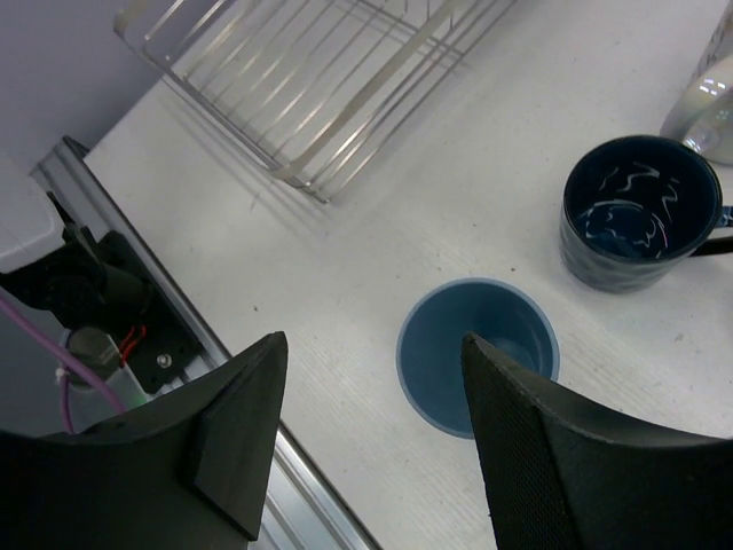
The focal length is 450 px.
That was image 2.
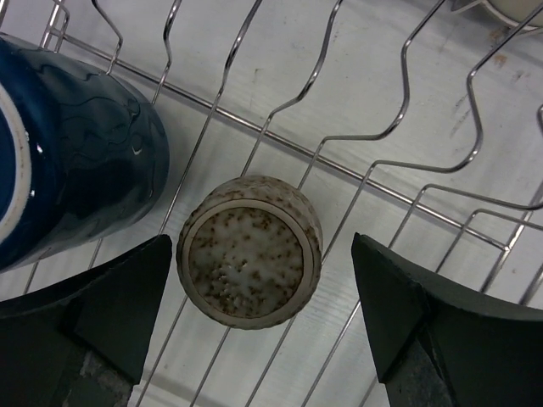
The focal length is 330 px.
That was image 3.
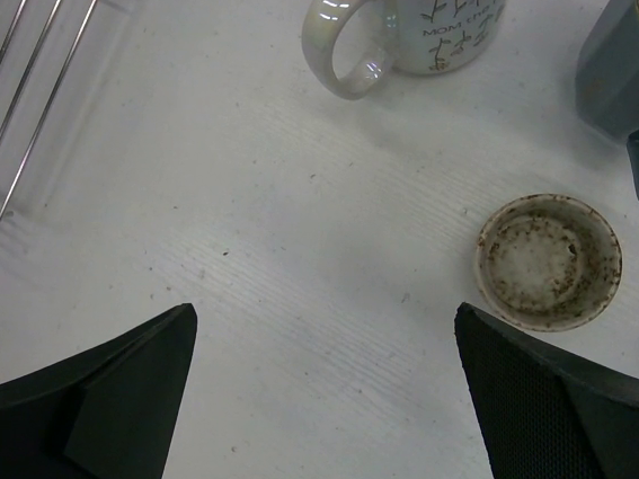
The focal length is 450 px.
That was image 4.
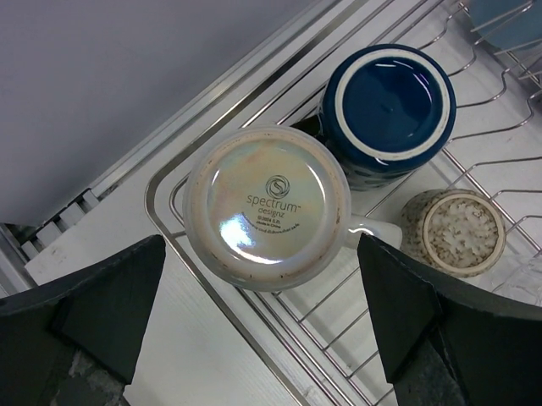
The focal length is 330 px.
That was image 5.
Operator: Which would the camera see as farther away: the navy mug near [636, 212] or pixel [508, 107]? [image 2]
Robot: pixel [508, 107]
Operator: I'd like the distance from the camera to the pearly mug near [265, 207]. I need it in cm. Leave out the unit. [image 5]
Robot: 16.7
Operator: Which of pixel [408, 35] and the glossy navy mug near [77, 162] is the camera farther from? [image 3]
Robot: pixel [408, 35]
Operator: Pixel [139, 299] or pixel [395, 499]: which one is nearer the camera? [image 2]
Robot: pixel [395, 499]
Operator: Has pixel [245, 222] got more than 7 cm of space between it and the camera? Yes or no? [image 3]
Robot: yes
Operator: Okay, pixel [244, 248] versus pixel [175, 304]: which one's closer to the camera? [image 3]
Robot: pixel [244, 248]
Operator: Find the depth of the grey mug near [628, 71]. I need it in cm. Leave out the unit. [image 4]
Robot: 17.8
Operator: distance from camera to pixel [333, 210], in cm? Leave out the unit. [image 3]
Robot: 20.6
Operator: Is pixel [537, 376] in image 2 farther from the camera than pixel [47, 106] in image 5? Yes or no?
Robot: no
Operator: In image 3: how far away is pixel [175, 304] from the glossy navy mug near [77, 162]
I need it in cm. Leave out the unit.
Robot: 13.7
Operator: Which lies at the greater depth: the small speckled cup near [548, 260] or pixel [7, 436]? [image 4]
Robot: small speckled cup near [548, 260]
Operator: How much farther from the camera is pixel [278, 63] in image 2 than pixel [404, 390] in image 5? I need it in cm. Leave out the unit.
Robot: 42.9
